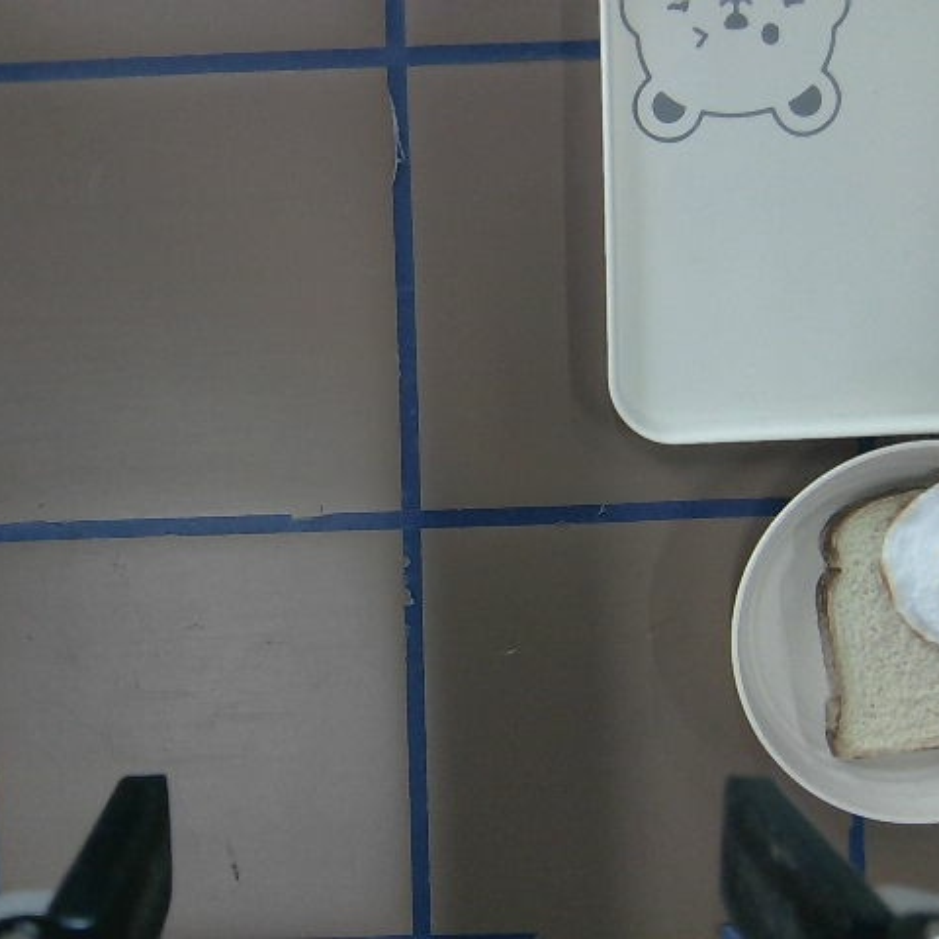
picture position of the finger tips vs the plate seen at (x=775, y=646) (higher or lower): Lower.
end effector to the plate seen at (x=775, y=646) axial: 0.315 metres.
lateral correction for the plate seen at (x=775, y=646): Right 0.204 metres.
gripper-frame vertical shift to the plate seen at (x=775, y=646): Down 0.069 metres.
